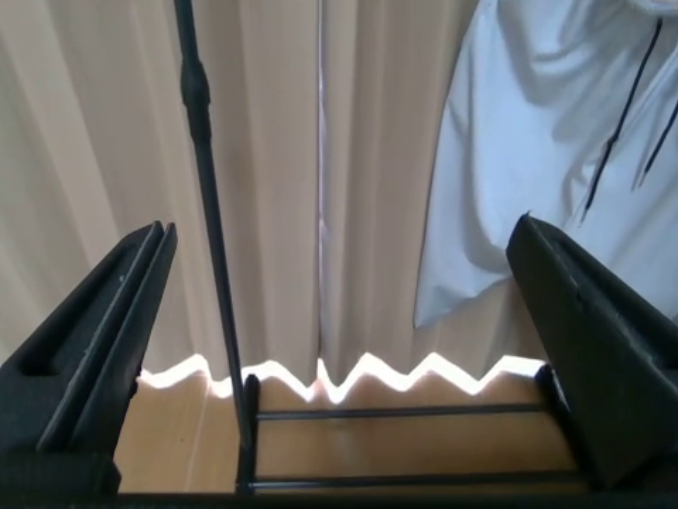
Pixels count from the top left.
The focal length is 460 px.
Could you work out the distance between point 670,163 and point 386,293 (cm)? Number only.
58.1

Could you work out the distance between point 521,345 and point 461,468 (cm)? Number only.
30.9

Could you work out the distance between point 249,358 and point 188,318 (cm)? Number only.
20.3

